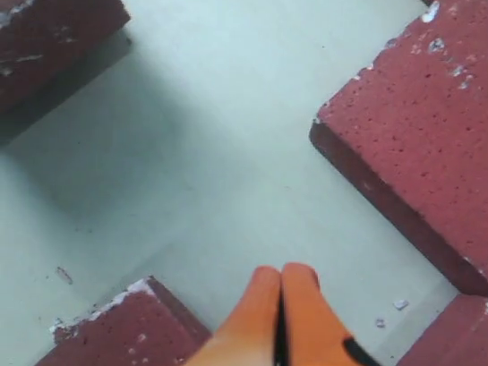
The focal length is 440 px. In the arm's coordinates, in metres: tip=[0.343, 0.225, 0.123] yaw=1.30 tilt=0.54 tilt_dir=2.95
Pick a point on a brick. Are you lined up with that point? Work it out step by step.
Brick: at (108, 358)
Going straight down, the gripper lands at: (290, 277)
Error right in the image: about -0.081 m
Error up in the image: about -0.035 m
Image right, in the arm's axes = (cos(yaw), sin(yaw)) = (cos(1.30), sin(1.30)) = (0.267, 0.964)
Image up, in the arm's axes = (-sin(yaw), cos(yaw)) = (-0.964, 0.267)
Move = error right * image right + error up * image up = -0.081 * (0.267, 0.964) + (-0.035) * (-0.964, 0.267) = (0.012, -0.087) m
Target = tip + move = (0.343, 0.225) + (0.012, -0.087) = (0.355, 0.138) m
Length of the move = sqrt(0.012^2 + (-0.087)^2) = 0.088 m
Lined up (within 0.02 m)? 0.088 >= 0.02, so no
